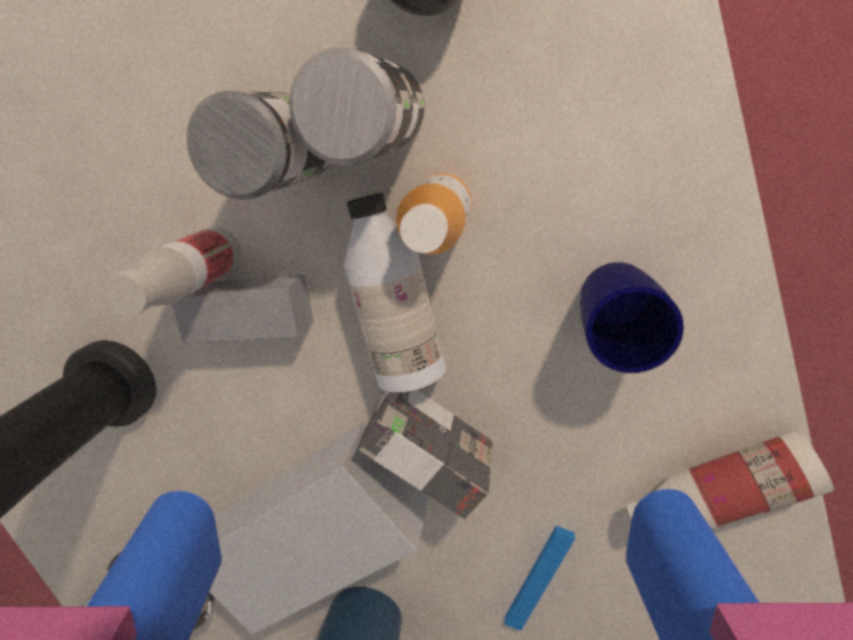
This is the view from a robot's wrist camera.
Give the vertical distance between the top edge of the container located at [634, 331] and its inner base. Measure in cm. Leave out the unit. 7.6
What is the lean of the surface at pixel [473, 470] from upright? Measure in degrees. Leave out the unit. 0
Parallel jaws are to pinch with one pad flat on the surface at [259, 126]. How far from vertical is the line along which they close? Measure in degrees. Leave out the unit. 0
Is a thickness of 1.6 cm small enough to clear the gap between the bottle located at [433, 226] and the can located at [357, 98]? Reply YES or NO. YES.
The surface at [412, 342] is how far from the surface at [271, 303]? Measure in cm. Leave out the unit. 12.6
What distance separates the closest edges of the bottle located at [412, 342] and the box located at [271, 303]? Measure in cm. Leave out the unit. 5.1
